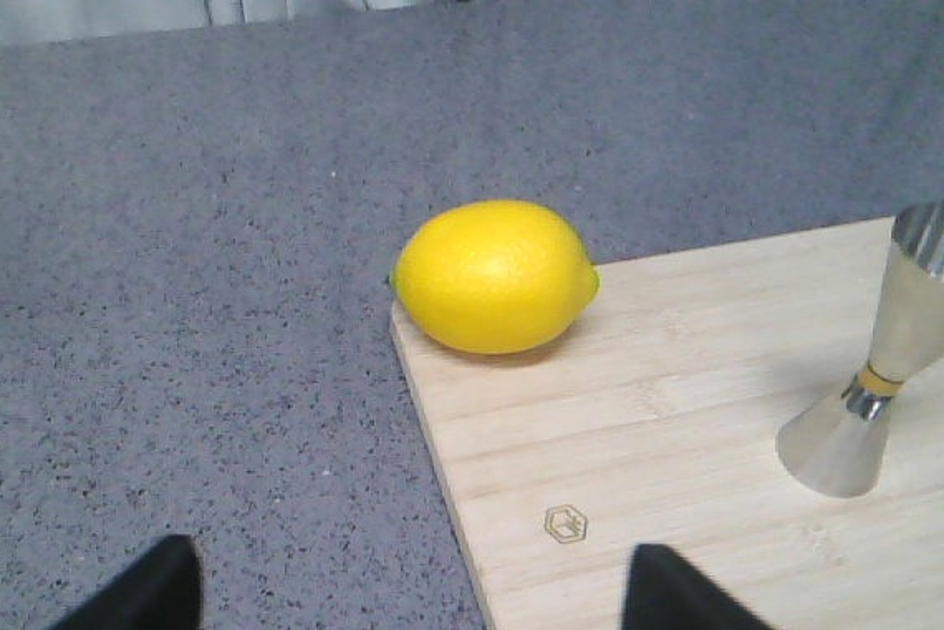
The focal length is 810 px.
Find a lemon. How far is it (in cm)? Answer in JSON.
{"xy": [494, 277], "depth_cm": 33.4}
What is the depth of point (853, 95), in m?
0.574
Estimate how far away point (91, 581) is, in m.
0.320
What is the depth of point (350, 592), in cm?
32.0
